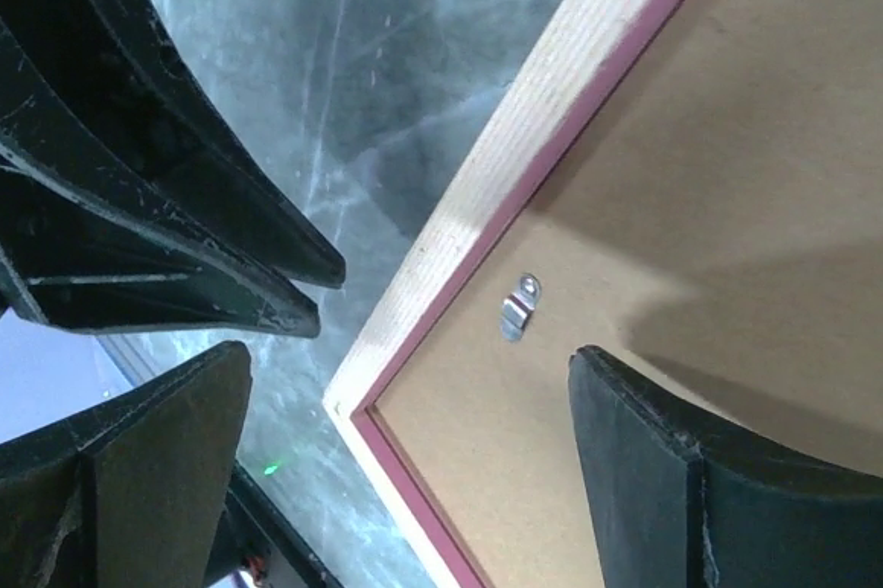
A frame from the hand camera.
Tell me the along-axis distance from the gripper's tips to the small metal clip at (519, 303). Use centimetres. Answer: 2.7 centimetres
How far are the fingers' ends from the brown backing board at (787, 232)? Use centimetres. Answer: 8.1 centimetres
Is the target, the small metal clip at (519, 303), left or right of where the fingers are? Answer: right
